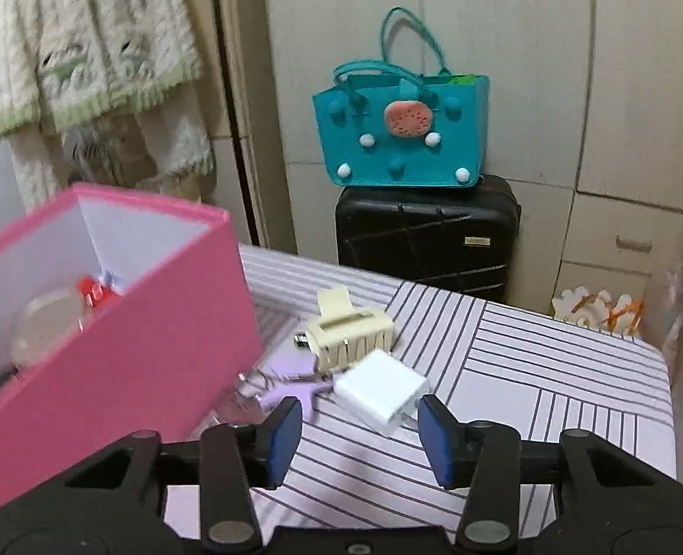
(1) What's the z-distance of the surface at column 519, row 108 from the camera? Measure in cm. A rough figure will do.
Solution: about 83 centimeters
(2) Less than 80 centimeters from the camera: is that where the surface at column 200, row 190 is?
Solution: no
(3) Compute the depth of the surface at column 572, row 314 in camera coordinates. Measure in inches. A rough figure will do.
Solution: about 39 inches
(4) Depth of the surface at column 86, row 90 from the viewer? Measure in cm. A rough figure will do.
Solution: about 83 centimeters
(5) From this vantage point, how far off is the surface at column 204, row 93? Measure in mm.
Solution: about 1188 millimeters
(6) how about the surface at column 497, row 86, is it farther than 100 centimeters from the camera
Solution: no
